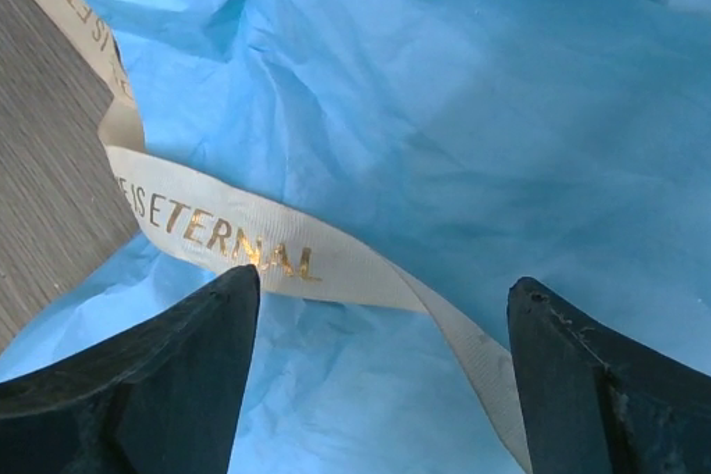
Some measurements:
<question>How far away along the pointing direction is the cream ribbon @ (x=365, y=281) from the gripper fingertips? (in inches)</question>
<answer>0.2</answer>
